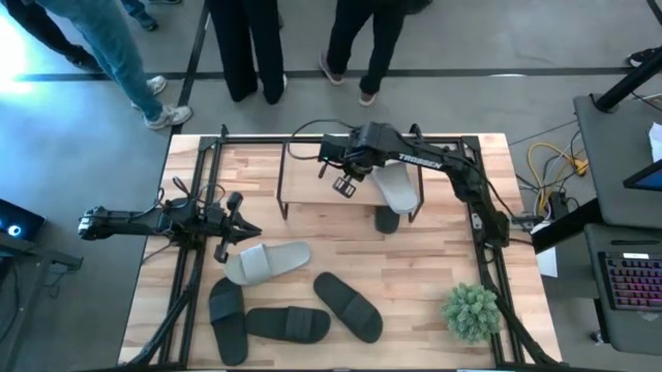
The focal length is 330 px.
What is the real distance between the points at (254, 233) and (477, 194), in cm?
55.2
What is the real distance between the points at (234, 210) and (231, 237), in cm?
8.9
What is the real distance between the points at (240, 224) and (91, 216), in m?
0.38
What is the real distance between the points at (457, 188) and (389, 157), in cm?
16.8
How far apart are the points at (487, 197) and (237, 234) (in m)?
0.64
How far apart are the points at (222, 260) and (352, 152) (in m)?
0.43
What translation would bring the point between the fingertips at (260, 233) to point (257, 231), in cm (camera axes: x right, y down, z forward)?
-0.9, -0.2, 0.4
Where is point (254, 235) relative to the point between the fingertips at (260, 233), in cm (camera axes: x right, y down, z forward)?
-1.3, 0.5, -0.5
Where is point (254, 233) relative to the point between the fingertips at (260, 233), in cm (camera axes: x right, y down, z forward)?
-1.2, -0.1, -0.9
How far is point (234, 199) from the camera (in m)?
0.89
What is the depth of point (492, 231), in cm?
89.6
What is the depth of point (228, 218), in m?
0.88
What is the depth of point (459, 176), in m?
0.70
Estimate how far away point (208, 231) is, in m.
0.86
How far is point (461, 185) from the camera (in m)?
0.71
